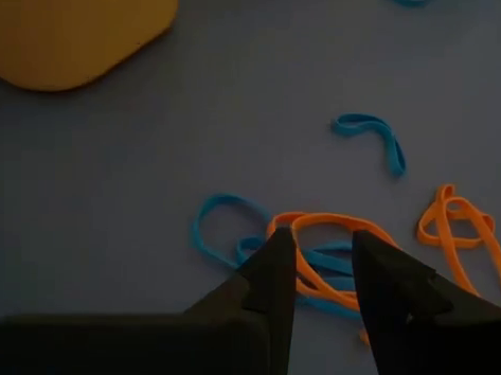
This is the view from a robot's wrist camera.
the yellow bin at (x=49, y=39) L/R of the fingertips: Left.
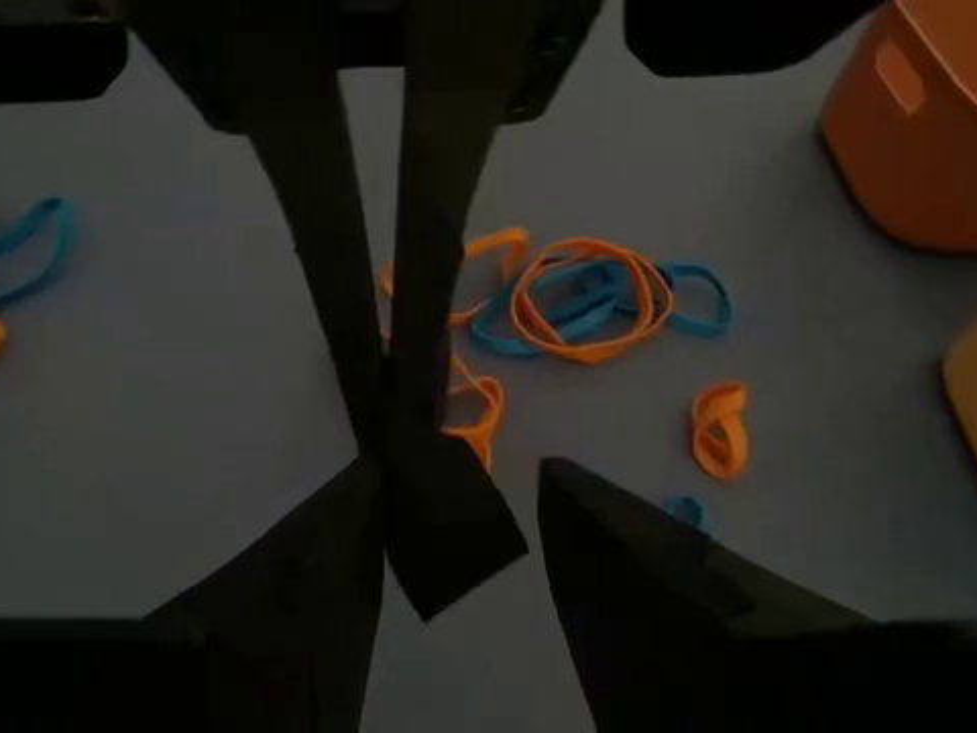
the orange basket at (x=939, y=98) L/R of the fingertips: Right.
